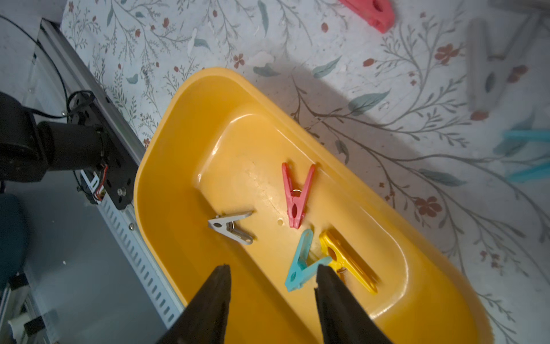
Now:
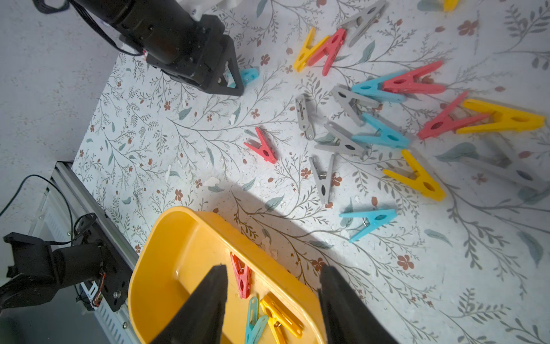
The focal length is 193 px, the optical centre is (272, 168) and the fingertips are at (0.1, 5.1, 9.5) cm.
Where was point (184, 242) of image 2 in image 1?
[215, 137]
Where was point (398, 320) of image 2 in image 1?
out of view
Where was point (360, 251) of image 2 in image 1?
[521, 199]
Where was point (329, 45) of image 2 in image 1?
out of view
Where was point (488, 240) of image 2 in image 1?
out of view
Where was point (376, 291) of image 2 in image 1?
[528, 264]
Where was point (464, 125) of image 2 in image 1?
out of view
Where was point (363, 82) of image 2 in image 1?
out of view
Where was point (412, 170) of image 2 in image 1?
out of view
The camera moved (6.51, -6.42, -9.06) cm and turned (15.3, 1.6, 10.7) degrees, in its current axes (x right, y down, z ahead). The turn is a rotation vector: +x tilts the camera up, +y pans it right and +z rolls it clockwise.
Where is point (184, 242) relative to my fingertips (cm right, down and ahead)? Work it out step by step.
Match in image 1: (215, 137)
Lens distortion: small, but non-square pixels can throw off triangulation
Estimated depth: about 30.0 cm
Right of the camera: about -13.6 cm
Down from the camera: about 10.7 cm
From the fingertips = (right, down, depth) - fingertips = (-13.6, 10.7, 30.0) - (0.1, 5.1, 9.5) = (-13.7, 5.6, 20.5) cm
Between the fingers? no
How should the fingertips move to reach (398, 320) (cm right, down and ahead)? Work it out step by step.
Match in image 1: out of view, so can't triangulate
Estimated depth: about 19.5 cm
Right of the camera: about 12.8 cm
Down from the camera: about 14.4 cm
From the fingertips = (right, down, depth) - fingertips = (12.8, 14.4, 19.5) - (0.1, 5.1, 9.5) = (12.7, 9.3, 10.0) cm
Between the fingers? no
